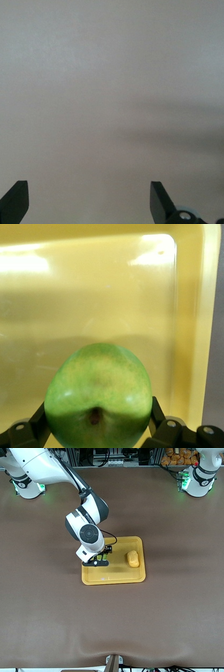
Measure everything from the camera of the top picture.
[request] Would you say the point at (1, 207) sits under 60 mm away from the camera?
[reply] No.
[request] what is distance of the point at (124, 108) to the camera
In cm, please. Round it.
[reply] 63 cm.
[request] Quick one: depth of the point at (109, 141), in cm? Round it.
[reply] 65 cm.
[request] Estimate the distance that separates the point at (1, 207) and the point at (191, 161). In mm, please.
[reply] 624 mm.
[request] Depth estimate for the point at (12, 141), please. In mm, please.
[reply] 661 mm.
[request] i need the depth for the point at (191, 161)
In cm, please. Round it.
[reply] 65 cm.
